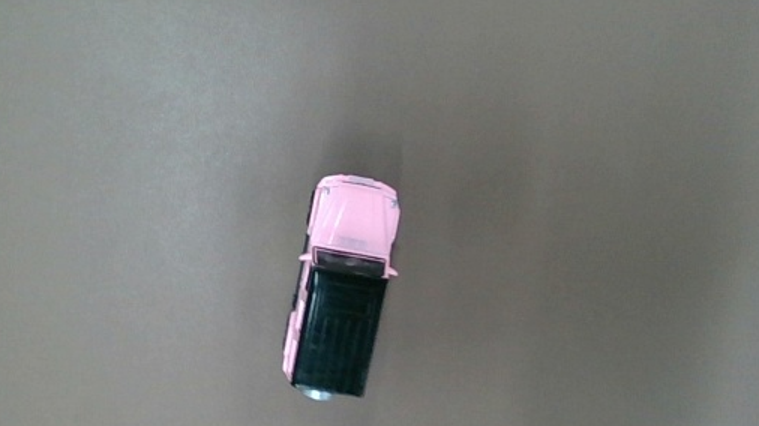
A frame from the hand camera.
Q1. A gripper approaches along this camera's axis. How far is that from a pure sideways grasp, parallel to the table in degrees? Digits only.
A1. 79

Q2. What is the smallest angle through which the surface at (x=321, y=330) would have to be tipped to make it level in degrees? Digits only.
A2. 4

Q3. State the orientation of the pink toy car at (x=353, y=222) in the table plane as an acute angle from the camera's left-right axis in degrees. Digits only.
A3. 77

